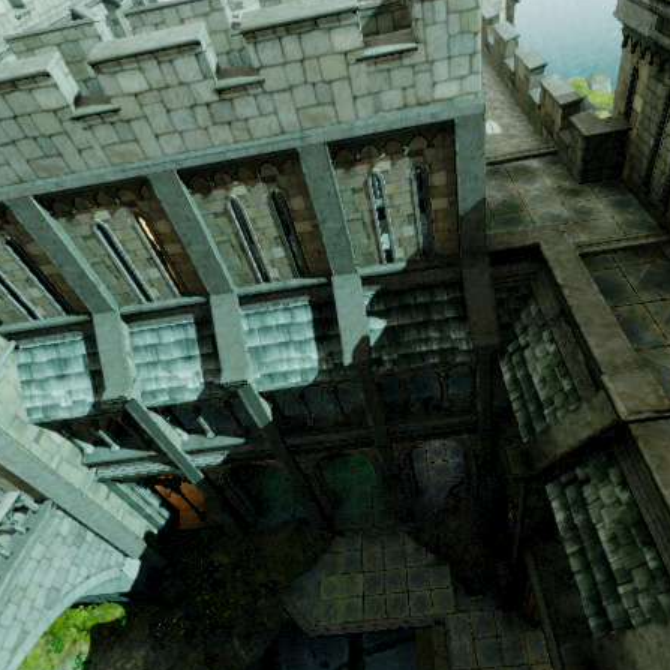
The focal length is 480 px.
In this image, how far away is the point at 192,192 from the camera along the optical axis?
425 inches

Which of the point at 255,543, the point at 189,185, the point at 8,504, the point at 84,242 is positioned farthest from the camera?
the point at 255,543

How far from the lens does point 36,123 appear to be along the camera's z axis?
9.64 m

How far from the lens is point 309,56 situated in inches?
337

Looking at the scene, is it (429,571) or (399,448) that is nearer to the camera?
(399,448)

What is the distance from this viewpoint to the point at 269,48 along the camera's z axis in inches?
335

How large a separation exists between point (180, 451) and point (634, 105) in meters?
16.3

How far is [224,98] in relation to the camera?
30.0 feet

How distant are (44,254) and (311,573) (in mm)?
13764

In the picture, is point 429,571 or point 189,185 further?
point 429,571

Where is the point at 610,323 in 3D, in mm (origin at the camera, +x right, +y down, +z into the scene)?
(5541, -240, 9153)

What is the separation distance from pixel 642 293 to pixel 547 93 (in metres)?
8.57

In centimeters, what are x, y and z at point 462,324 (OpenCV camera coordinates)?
(335, -27, 1222)

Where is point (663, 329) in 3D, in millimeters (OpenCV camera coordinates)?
(6946, -126, 9558)

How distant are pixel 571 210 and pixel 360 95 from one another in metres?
7.38

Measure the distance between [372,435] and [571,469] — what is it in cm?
658

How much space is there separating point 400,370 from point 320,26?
25.9ft

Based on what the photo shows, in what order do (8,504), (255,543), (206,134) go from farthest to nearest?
1. (255,543)
2. (8,504)
3. (206,134)

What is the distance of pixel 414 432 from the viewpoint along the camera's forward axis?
48.6 feet

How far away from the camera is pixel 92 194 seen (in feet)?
35.5

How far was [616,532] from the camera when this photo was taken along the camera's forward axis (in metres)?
7.85

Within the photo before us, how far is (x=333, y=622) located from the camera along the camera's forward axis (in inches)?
660
